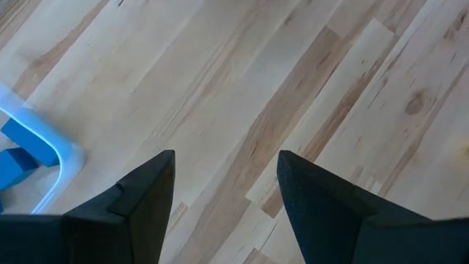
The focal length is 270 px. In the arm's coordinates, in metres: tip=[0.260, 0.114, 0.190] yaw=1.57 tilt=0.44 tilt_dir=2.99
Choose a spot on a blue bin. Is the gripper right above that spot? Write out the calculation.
Blue bin: pixel (40, 132)
Going straight down, the gripper lands at: (203, 149)
Error right in the image ~ -0.153 m
Error up in the image ~ 0.018 m
Image right, in the arm's axes = (cos(yaw), sin(yaw)) = (cos(1.57), sin(1.57)) = (0.001, 1.000)
Image up, in the arm's axes = (-sin(yaw), cos(yaw)) = (-1.000, 0.001)
Move = error right * image right + error up * image up = -0.153 * (0.001, 1.000) + 0.018 * (-1.000, 0.001) = (-0.018, -0.153) m
Target = tip + move = (0.260, 0.114) + (-0.018, -0.153) = (0.242, -0.039) m
Length of the move = sqrt((-0.018)**2 + (-0.153)**2) = 0.154 m
Lined up (within 0.02 m)? 0.154 >= 0.02, so no
